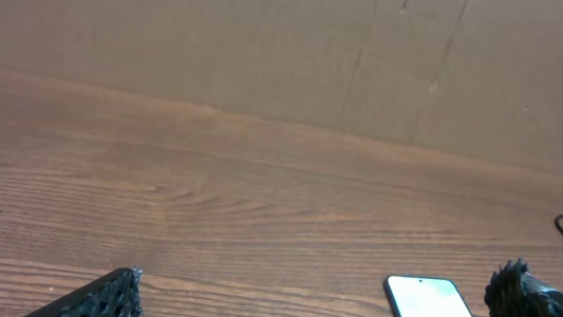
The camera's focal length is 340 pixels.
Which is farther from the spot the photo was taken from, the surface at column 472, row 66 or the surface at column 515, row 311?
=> surface at column 472, row 66
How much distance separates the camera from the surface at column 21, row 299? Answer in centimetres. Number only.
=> 25.6
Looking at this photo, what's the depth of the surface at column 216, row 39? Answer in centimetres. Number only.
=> 56.9
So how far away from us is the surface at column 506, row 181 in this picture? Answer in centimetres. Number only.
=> 59.4
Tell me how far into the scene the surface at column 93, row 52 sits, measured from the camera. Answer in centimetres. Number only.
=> 57.8
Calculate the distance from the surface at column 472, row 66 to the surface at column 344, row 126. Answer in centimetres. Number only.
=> 24.9
